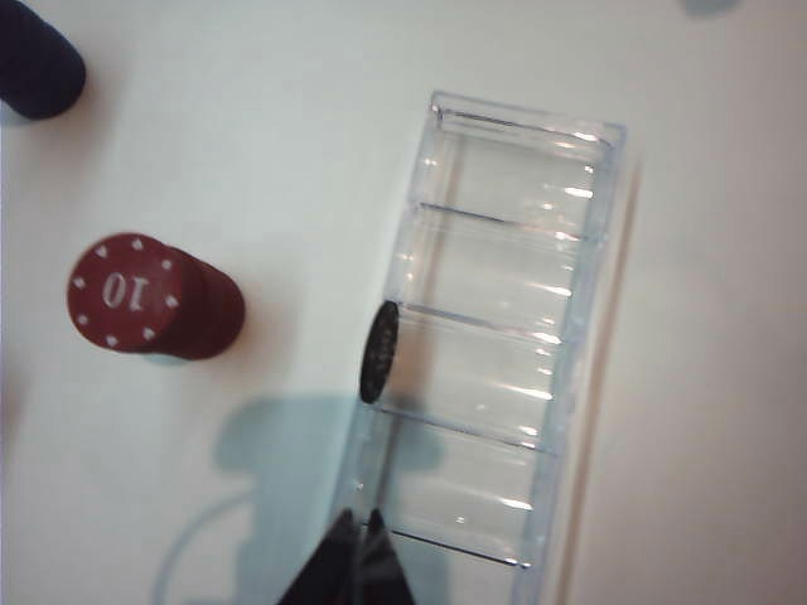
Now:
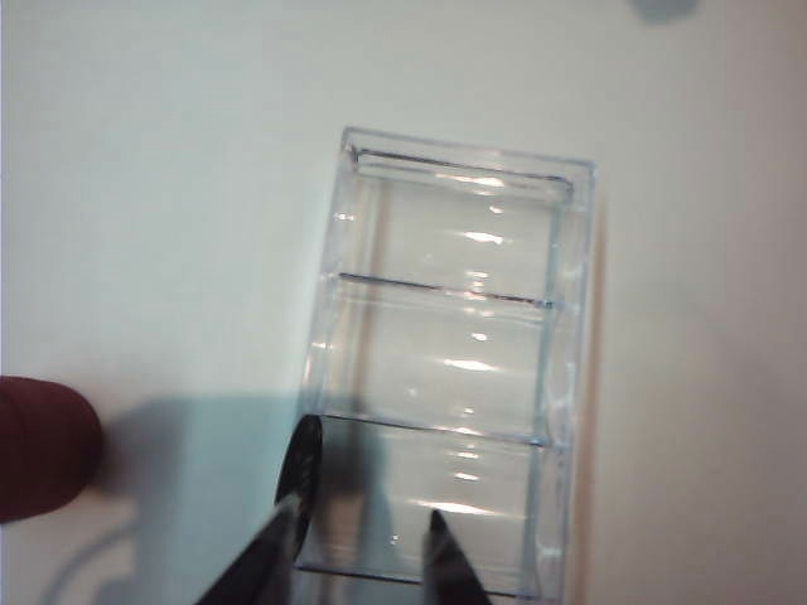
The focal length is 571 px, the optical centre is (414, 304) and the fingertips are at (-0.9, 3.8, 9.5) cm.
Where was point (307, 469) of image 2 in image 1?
[386, 338]
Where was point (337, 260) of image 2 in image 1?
[419, 194]
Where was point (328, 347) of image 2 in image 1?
[408, 258]
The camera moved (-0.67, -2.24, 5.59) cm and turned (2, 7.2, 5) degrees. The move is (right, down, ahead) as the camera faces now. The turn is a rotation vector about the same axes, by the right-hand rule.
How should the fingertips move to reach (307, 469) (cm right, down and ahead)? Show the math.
In image 1: (386, 338)
Lens distortion: small
Corrected for the turn = (386, 338) rotated by (-2, -7.2, -5) degrees = (317, 364)
Parallax in y = 364 - 469 = -105 px
Pixels from centre = 364 - 304 = 60 px
Depth = (focal length × move down - pixels from centre × move ahead) / parallax = (571 × (-2.24) - 60 × 5.59) / (-105) = (-1279.04 - 335.4) / (-105) = -1614.44 / (-105) = 15.4 cm
Right of the camera = (x - centre x) × depth / focal length = (307 - 414) × 15.4 / 571 = -2.9 cm
Down from the camera = (y - centre y) × depth / focal length = (469 - 304) × 15.4 / 571 = 4.5 cm
Offset = (right, down, depth) - fingertips = (-2.9, 4.5, 15.4) - (-0.9, 3.8, 9.5) = (-2.0, 0.7, 5.9) cm
Between the fingers? no
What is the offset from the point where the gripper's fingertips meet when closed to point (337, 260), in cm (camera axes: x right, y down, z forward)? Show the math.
In image 1: (419, 194)
Lens distortion: small
Corrected for the turn = (419, 194) rotated by (-2, -7.2, -5) degrees = (338, 217)
Parallax in y = 217 - 260 = -43 px
Pixels from centre = 217 - 304 = -87 px
Depth = (focal length × move down - pixels from centre × move ahead) / parallax = (571 × (-2.24) - (-87) × 5.59) / (-43) = (-1279.04 - (-486.33)) / (-43) = -792.71 / (-43) = 18.4 cm
Right of the camera = (x - centre x) × depth / focal length = (337 - 414) × 18.4 / 571 = -2.5 cm
Down from the camera = (y - centre y) × depth / focal length = (260 - 304) × 18.4 / 571 = -1.4 cm
Offset = (right, down, depth) - fingertips = (-2.5, -1.4, 18.4) - (-0.9, 3.8, 9.5) = (-1.6, -5.2, 8.9) cm
Between the fingers? no
